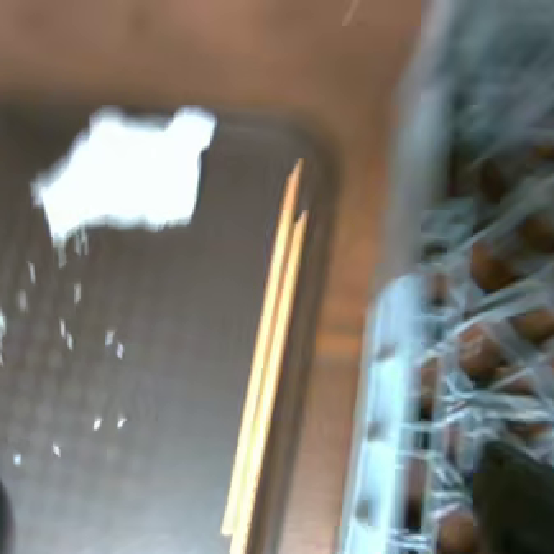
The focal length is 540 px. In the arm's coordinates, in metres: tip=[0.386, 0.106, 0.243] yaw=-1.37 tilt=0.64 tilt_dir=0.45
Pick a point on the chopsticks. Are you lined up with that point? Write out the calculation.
Chopsticks: at (268, 378)
Spot straight below the gripper: (280, 423)
Offset right in the picture ≈ -0.007 m
Offset up in the picture ≈ 0.027 m
Picture right, in the arm's axes = (cos(yaw), sin(yaw)) = (cos(-1.37), sin(-1.37)) = (0.199, -0.980)
Picture up, in the arm's axes = (-sin(yaw), cos(yaw)) = (0.980, 0.199)
Move = offset right × picture right + offset up × picture up = -0.007 × (0.199, -0.980) + 0.027 × (0.980, 0.199) = (0.025, 0.012) m
Goal = tip + move = (0.386, 0.106) + (0.025, 0.012) = (0.411, 0.118) m
Length of the move = √(0.025² + 0.012²) = 0.028 m
Lined up (within 0.02 m)? 0.028 ≥ 0.02, so no
